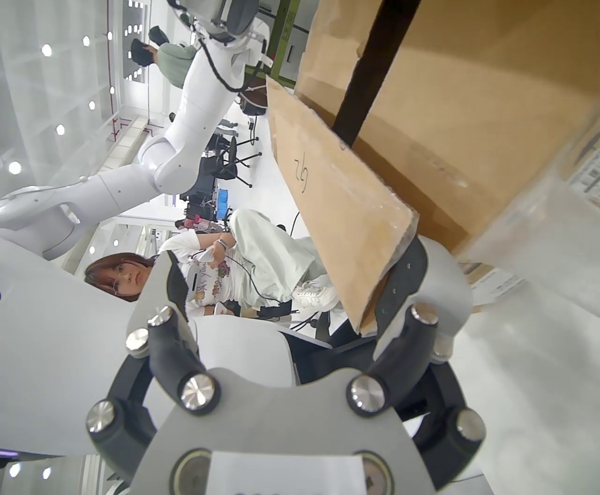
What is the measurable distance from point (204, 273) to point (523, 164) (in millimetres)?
1139

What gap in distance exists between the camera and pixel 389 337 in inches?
2.99

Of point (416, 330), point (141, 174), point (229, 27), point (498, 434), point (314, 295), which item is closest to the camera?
point (416, 330)

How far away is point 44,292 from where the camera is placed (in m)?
0.279

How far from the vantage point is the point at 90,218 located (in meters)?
0.452

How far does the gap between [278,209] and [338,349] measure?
6.003ft

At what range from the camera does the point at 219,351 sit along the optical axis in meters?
0.373

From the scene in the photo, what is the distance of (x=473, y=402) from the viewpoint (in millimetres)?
220

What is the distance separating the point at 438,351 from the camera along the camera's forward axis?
2.82 inches

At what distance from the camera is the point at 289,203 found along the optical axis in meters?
2.116

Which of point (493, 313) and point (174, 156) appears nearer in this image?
point (493, 313)

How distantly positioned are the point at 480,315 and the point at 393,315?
226 millimetres

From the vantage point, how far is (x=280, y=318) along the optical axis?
1.071 m

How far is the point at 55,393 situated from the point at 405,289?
1.274 ft

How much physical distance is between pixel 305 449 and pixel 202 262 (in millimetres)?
1086

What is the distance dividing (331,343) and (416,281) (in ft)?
2.720

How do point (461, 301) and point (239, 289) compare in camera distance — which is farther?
point (239, 289)

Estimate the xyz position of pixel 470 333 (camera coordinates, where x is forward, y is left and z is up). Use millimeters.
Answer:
(231, -202, -107)

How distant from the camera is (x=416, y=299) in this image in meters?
0.076

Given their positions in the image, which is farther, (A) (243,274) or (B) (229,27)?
(A) (243,274)

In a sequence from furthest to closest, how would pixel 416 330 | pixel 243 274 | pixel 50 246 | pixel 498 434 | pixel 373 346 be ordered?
pixel 243 274, pixel 373 346, pixel 50 246, pixel 498 434, pixel 416 330

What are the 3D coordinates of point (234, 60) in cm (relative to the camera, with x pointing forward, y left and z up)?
(38.3, 9.7, 31.5)

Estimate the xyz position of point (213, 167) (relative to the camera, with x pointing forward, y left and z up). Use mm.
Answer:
(3495, 1202, 1108)
